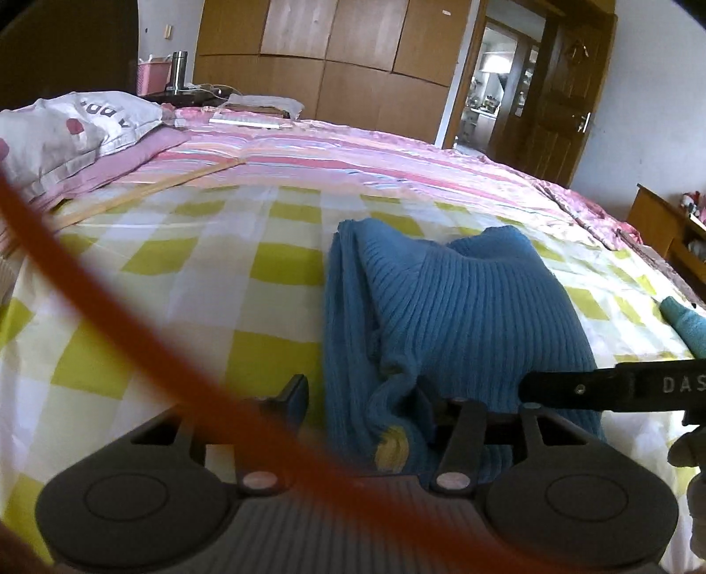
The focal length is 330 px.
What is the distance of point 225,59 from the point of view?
1.493 meters

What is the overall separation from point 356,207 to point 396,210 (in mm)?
56

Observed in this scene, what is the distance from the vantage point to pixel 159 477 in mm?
54

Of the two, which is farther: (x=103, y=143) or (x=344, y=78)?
(x=344, y=78)

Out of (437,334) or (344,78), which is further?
(344,78)

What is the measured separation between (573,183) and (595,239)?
1.992m

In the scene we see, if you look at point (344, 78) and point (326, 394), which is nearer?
point (326, 394)

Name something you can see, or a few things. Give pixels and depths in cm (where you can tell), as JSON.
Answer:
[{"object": "blue ribbed knit garment", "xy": [463, 309], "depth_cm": 17.1}, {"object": "doorway", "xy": [494, 84], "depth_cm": 384.4}, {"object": "pink striped quilt", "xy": [353, 155], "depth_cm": 65.1}, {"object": "orange cable", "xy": [88, 283]}, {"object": "metal flask", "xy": [178, 71], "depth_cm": 92.1}]

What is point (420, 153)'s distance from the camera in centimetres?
77.7

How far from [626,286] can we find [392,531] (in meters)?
0.572

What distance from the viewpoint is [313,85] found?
1692 mm

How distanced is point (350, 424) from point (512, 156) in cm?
353.8

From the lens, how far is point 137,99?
0.473 meters

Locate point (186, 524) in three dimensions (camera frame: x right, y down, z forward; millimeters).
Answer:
(-30, 38, 43)

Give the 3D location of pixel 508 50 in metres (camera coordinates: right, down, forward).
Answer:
(2.056, -3.455, 3.035)

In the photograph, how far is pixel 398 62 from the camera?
64.26 inches

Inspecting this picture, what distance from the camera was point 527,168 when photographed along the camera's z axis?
8.249ft

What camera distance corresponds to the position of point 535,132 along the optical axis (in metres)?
2.343
